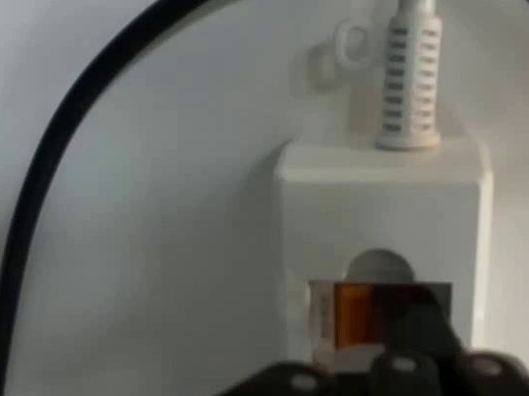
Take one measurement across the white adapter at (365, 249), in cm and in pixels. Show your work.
Real size: about 4.5 cm
Endpoints: (283, 254), (487, 243)
Apparent size = sqrt((487 - 283)^2 + (254 - 243)^2) = 204 px
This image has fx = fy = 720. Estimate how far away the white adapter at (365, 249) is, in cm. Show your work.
Depth = focal length * real size / apparent size = 720 * 4.5 / 204 = 15.9 cm
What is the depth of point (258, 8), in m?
0.184
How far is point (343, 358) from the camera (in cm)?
17.7
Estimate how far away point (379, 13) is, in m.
0.179
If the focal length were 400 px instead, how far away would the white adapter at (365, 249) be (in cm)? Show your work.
Depth = focal length * real size / apparent size = 400 * 4.5 / 204 = 8.8 cm
